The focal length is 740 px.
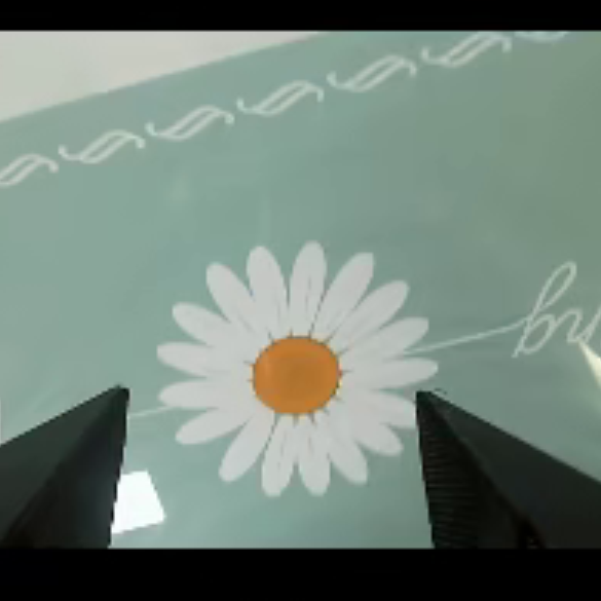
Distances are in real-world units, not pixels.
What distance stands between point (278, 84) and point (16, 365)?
15.9 cm

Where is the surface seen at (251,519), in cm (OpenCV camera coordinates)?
(-2.3, 10.2, 34.5)

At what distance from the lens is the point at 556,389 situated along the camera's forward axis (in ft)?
1.07

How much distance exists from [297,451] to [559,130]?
173 millimetres

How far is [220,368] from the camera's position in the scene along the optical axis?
1.034ft

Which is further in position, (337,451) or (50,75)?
(337,451)

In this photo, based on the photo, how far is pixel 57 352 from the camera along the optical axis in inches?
12.17

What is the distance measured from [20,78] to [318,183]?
11.7cm

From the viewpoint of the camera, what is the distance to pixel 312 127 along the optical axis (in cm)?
28.0

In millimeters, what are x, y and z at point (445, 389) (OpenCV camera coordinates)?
(63, 39, 324)

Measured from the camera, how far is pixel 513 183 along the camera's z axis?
0.959 ft

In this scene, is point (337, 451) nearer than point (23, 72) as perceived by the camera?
No

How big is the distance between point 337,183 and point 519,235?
0.08 metres

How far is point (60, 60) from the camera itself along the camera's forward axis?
10.46 inches

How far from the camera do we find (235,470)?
33.4 centimetres

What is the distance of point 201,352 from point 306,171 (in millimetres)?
89

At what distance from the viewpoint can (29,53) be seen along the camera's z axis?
0.26 metres

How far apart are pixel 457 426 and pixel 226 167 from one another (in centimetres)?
19.9

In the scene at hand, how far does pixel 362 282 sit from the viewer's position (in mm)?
304

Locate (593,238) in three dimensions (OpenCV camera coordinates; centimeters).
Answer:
(11.9, -2.5, 30.3)
